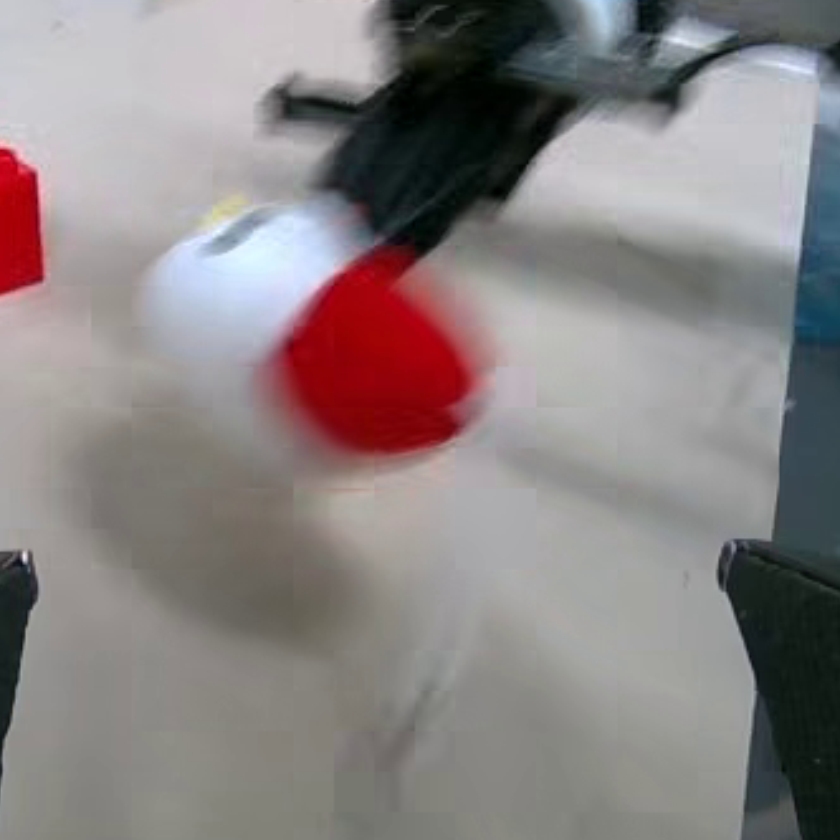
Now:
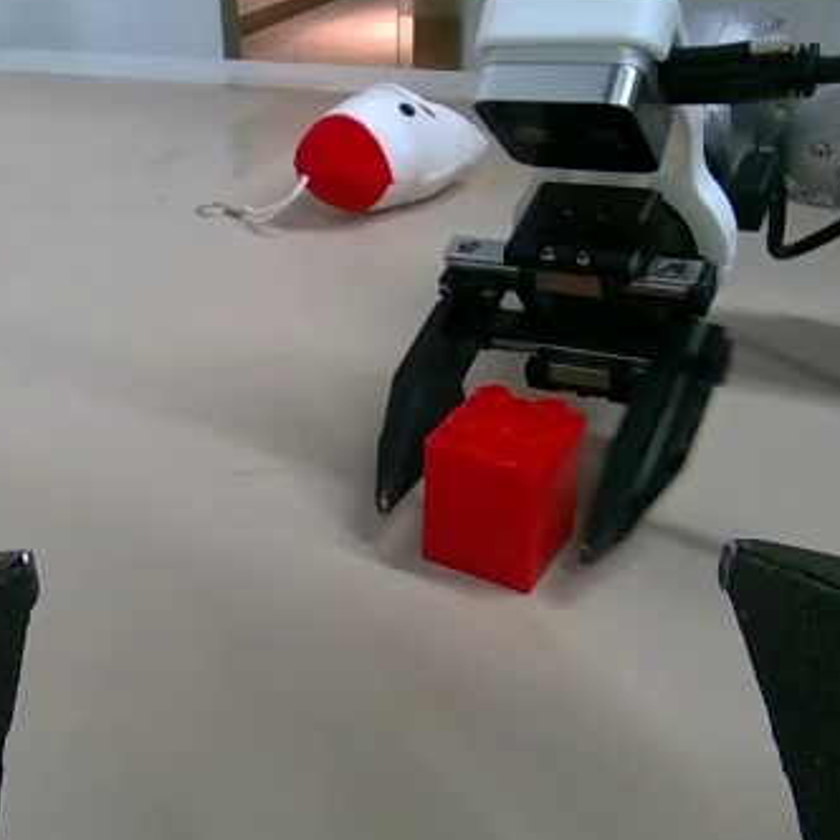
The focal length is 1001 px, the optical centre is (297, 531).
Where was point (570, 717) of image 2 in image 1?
[365, 542]
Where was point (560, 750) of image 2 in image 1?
[351, 568]
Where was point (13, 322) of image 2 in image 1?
out of view
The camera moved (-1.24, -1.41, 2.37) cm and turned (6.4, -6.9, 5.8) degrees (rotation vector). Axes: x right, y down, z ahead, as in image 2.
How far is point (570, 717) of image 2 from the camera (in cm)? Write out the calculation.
In image 1: (365, 542)
Lens distortion: small
With the camera's turn undone = (365, 542) rotated by (-6.4, 6.9, -5.8) degrees = (495, 642)
Disparity in x = 495 - 570 = -75 px
Pixels from centre = 495 - 297 = 198 px
Depth = (focal length * move right - pixels from centre * move ahead) / disparity = (1001 * (-1.24) - 198 * 2.37) / (-75) = (-1241.24 - 469.26) / (-75) = -1710.5 / (-75) = 22.8 cm
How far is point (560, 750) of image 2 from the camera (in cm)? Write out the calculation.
In image 1: (351, 568)
Lens distortion: small
With the camera's turn undone = (351, 568) rotated by (-6.4, 6.9, -5.8) degrees = (484, 670)
Disparity in y = 670 - 750 = -80 px
Pixels from centre = 670 - 531 = 139 px
Depth = (focal length * move down - pixels from centre * move ahead) / disparity = (1001 * (-1.41) - 139 * 2.37) / (-80) = (-1411.41 - 329.43) / (-80) = -1740.84 / (-80) = 21.8 cm
